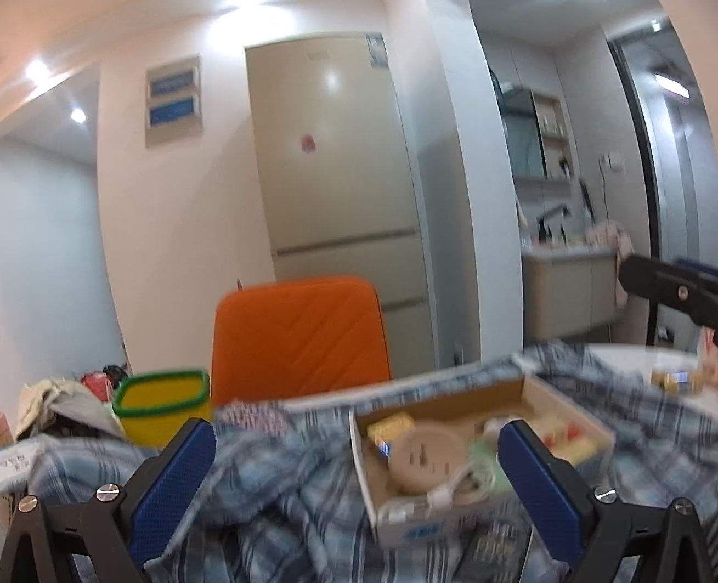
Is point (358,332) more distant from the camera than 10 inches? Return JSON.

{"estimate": true}

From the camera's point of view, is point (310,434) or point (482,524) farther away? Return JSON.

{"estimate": "point (310,434)"}

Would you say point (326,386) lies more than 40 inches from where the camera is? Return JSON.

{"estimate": false}

